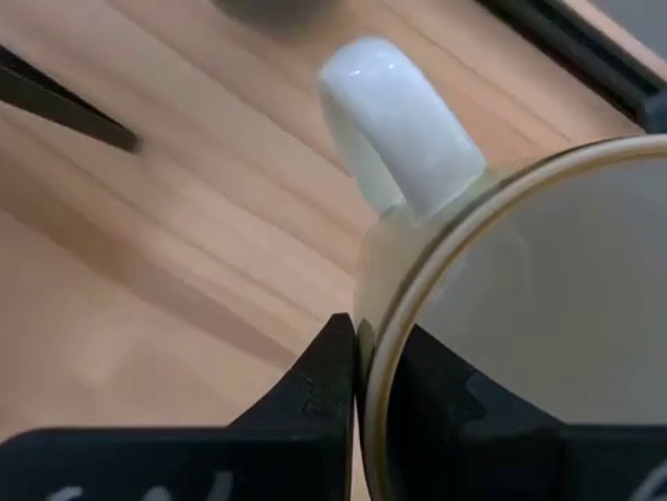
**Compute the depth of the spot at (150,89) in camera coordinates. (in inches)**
About 11 inches from the camera.

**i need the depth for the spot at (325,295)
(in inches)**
The depth is 12 inches.

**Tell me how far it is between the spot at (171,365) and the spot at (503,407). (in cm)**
Close to 28 centimeters.

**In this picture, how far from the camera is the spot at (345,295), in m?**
Somewhere near 0.30 meters.

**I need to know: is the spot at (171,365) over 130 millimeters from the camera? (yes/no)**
yes

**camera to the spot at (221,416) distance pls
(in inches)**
Around 12 inches.

